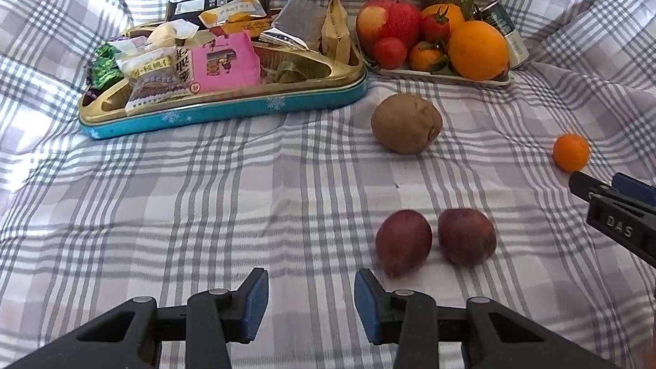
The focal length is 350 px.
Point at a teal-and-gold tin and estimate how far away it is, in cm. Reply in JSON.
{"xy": [227, 110], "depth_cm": 30.4}
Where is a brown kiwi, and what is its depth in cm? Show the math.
Location: (406, 122)
Opposite edges: (382, 101), (429, 144)
Size in pixels = √((429 − 382)² + (144 − 101)²) = 64 px
Physical size ≈ 5.1 cm
Distance from the camera = focal length × physical size ÷ size in pixels = 350 × 5.1 ÷ 64 = 27.9 cm
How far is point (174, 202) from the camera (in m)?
0.25
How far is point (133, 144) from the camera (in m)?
0.29
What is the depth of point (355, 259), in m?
0.22
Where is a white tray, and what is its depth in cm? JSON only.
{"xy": [446, 77], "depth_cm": 34.7}
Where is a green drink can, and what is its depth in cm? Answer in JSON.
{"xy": [509, 31], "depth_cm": 38.7}
